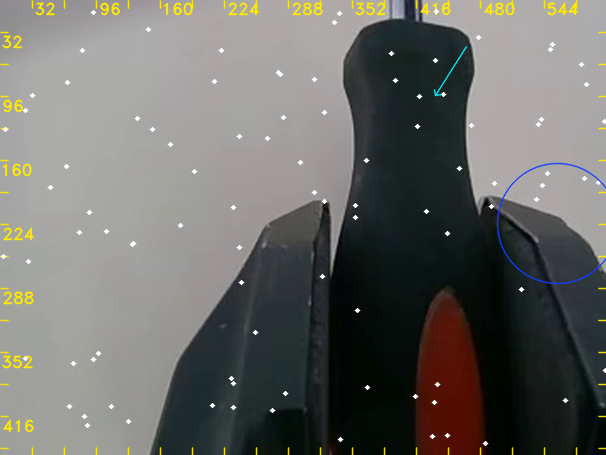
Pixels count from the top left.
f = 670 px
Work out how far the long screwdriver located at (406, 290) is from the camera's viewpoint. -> about 7.7cm
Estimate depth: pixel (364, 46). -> about 9.6cm
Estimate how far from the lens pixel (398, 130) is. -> about 8.8cm
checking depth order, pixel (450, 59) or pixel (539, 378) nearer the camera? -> pixel (539, 378)
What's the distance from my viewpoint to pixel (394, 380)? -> about 7.3cm
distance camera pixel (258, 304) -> about 7.0cm
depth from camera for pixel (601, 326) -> about 6.3cm
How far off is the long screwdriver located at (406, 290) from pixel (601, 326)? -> about 2.2cm
